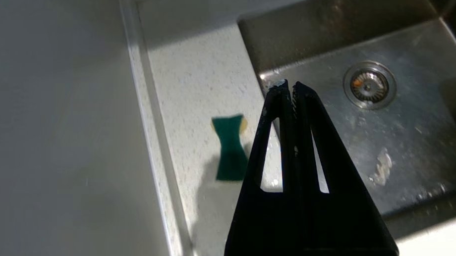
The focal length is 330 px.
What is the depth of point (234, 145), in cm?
47.1
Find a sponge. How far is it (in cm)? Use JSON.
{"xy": [229, 126], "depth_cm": 48.3}
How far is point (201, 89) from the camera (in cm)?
51.3
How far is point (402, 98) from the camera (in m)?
0.64
